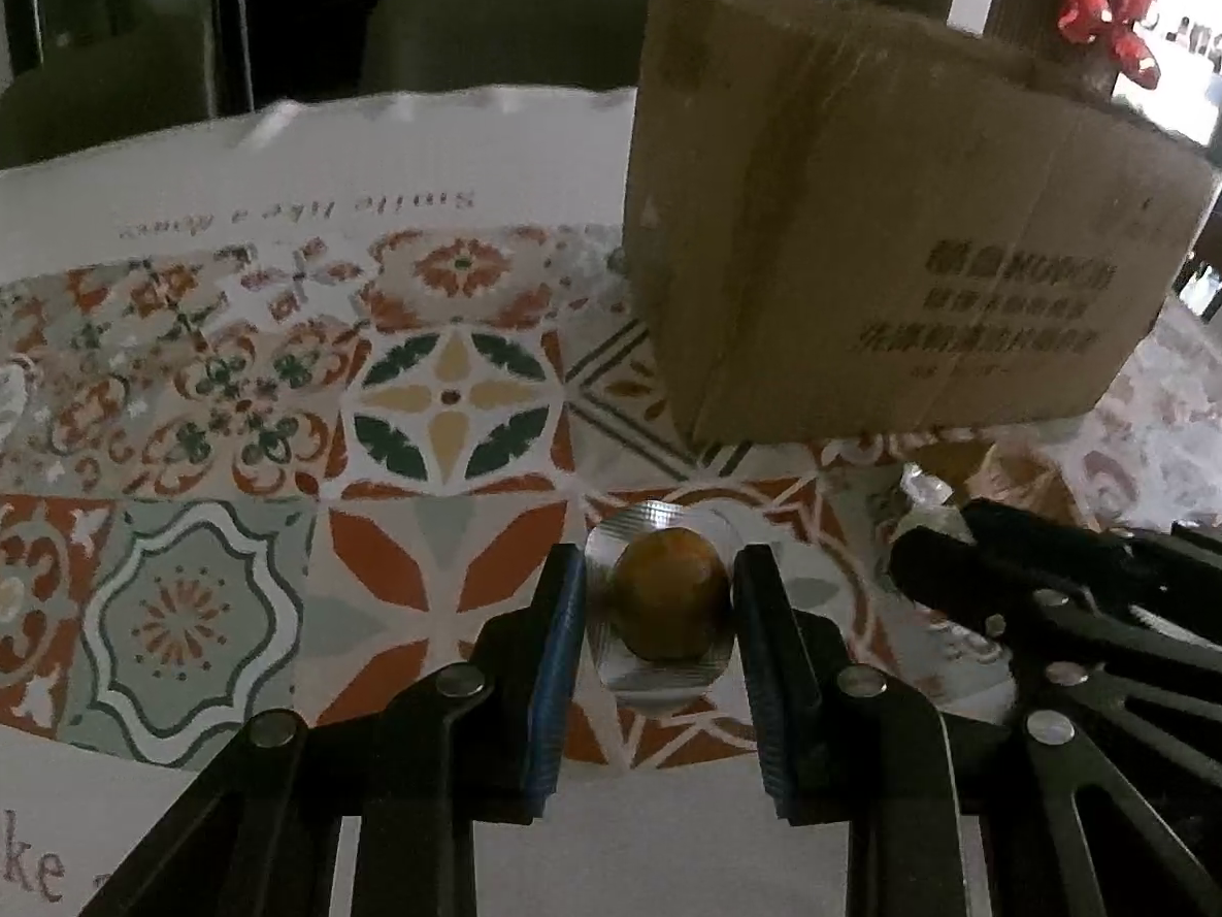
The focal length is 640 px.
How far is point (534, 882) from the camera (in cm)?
12.0
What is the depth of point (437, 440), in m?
0.222
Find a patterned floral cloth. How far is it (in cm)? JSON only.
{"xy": [141, 504], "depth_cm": 17.6}
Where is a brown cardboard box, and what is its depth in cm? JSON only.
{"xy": [886, 221], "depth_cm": 17.2}
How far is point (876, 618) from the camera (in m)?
0.188
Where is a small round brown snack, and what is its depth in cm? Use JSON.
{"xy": [668, 588], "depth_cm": 11.8}
